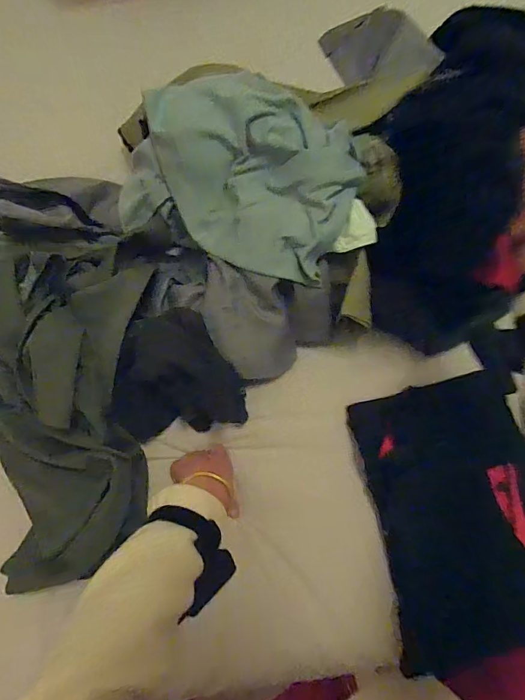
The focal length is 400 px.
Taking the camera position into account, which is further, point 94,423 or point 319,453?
point 319,453

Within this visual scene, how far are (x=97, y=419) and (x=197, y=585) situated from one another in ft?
0.750

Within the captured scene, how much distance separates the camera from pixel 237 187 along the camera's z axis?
511mm

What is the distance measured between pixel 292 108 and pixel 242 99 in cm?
6.4

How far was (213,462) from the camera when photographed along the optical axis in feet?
1.826

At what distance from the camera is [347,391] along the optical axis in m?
0.572

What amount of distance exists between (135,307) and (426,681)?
0.563m

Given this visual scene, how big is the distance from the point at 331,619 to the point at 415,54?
2.765 ft

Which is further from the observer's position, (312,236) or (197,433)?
(197,433)

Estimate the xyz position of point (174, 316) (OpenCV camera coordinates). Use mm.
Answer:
(-112, -43, 505)

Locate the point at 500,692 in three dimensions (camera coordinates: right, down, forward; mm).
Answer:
(277, 400, 461)

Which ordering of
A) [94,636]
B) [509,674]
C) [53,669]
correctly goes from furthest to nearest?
[509,674] > [94,636] > [53,669]

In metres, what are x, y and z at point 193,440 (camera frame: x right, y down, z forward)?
(-0.098, 0.128, 0.557)

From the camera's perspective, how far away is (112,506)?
1.580 ft

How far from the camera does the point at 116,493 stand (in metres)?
0.485

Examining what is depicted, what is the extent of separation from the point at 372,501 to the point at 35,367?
46.0 centimetres

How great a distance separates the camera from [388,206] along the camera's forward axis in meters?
0.518

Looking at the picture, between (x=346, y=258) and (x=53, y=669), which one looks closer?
(x=53, y=669)

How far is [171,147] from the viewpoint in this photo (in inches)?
20.41

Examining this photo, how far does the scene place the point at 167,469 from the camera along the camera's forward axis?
0.539 m

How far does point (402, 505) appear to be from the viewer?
21.18 inches

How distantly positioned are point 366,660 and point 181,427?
14.30 inches

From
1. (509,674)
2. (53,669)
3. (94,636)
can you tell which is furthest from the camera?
(509,674)
